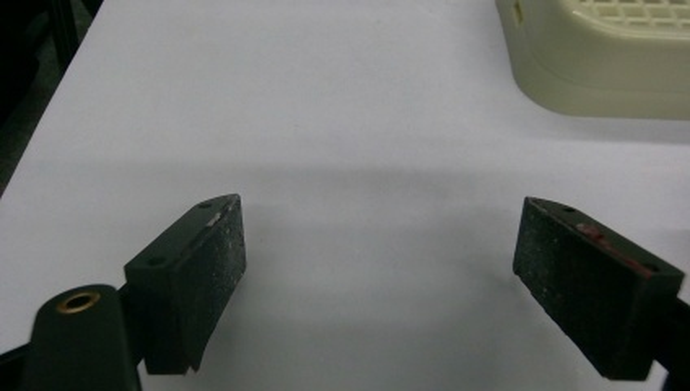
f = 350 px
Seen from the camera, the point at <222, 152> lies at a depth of 12.5 cm.
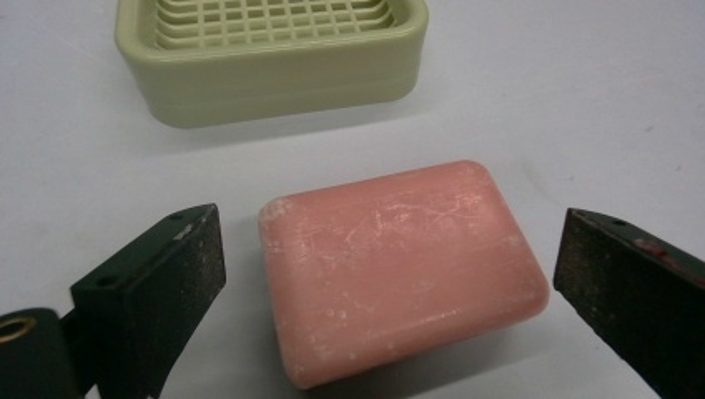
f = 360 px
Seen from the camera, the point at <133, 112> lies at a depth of 15.3 cm.
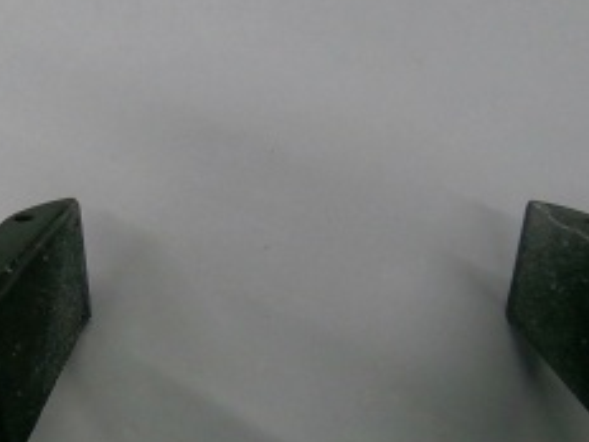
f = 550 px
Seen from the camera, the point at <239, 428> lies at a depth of 9.4 cm.
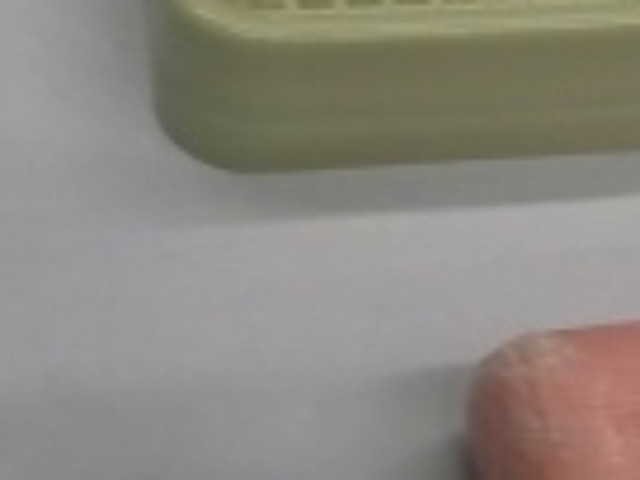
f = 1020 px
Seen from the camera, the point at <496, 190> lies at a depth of 20.5 cm.
